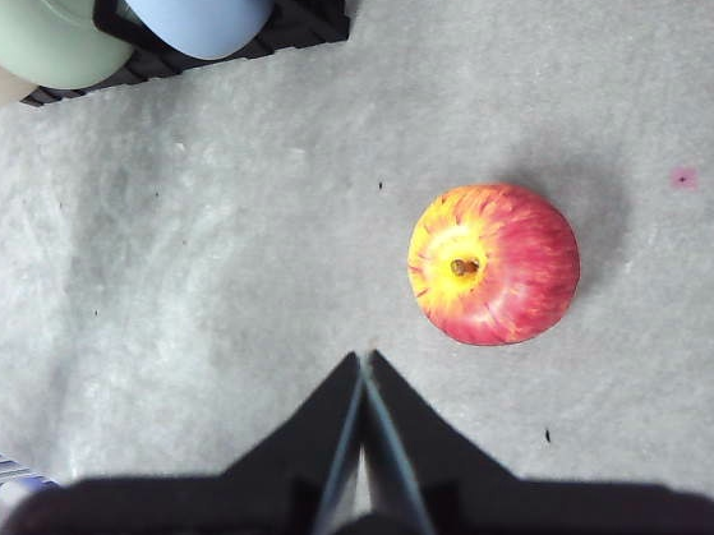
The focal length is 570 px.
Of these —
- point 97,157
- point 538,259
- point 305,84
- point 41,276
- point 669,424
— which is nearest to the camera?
point 538,259

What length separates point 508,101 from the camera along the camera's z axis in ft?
0.996

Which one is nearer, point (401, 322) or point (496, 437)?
point (496, 437)

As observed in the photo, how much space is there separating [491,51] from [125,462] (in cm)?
40.5

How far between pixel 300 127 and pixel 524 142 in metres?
0.158

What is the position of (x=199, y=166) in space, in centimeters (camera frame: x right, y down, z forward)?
(-12.1, -7.8, 44.5)

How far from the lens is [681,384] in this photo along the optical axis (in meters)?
0.249

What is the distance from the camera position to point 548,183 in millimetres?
289

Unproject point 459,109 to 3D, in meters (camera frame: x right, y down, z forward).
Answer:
(0.057, -0.089, 0.320)

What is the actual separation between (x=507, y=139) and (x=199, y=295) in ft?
0.828

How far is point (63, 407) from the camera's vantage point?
526 millimetres

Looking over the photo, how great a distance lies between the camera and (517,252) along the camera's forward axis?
0.229m

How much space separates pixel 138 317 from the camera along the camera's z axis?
0.474 m

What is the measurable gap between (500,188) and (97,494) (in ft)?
0.700

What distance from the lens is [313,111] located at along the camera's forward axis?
0.383 m

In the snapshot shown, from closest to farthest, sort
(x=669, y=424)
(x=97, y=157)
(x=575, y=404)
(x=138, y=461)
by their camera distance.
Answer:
(x=669, y=424), (x=575, y=404), (x=138, y=461), (x=97, y=157)

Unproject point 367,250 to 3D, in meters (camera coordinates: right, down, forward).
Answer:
(0.006, -0.010, 0.350)

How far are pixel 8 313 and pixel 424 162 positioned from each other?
1.616ft

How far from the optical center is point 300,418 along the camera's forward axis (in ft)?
0.319

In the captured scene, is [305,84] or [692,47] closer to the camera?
[692,47]

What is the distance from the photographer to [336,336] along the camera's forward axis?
1.175 feet

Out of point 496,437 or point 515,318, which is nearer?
point 515,318

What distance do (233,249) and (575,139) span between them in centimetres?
24.4
